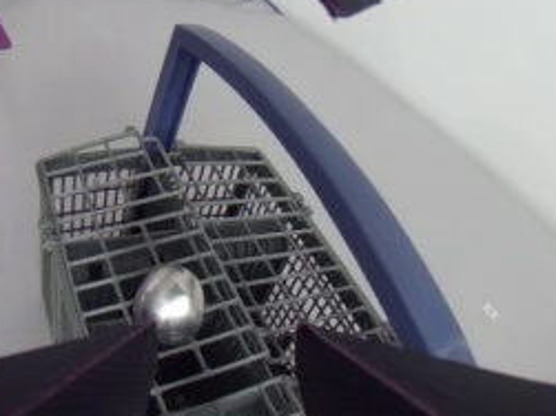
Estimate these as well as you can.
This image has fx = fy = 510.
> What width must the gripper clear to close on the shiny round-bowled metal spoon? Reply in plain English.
I'd say 0.028 meters.
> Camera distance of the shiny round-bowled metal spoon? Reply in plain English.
It's 0.198 meters away.
